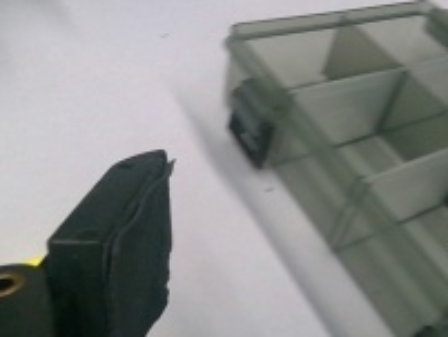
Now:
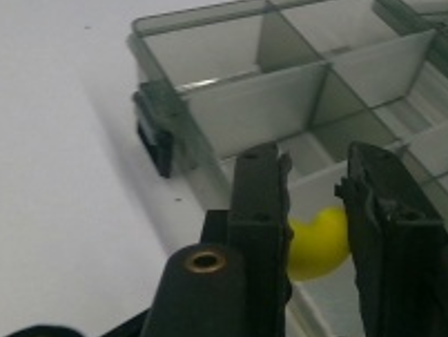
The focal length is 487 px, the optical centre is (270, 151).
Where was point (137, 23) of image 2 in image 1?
[236, 27]
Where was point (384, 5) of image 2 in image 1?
[440, 25]
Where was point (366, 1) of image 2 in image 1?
[422, 21]
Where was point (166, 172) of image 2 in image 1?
[259, 164]
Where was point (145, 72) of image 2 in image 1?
[245, 70]
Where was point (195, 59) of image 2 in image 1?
[275, 65]
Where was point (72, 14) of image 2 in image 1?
[149, 23]
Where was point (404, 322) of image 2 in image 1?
on the gripper
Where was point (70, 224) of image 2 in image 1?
[175, 206]
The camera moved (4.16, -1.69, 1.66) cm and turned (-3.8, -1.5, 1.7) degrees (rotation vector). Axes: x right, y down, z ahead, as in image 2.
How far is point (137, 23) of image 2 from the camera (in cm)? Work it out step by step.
Match in image 1: (236, 27)
Lens distortion: small
Without the rotation = (236, 27) rotated by (3.8, 1.5, -1.7) degrees = (244, -7)
Parallax in x = 244 − 137 = 107 px
Pixels from centre = 244 − 270 = -26 px
Depth = (focal length × move right − pixels from centre × move ahead) / parallax = (487 × 4.16 − (-26) × 1.66) / 107 = (2025.92 − (-43.16)) / 107 = 2069.08 / 107 = 19.3 cm
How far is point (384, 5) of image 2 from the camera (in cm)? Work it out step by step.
Match in image 1: (440, 25)
Lens distortion: small
Without the rotation = (440, 25) rotated by (3.8, 1.5, -1.7) degrees = (454, -17)
Parallax in x = 454 − 384 = 70 px
Pixels from centre = 454 − 270 = 184 px
Depth = (focal length × move right − pixels from centre × move ahead) / parallax = (487 × 4.16 − 184 × 1.66) / 70 = (2025.92 − 305.44) / 70 = 1720.48 / 70 = 24.6 cm
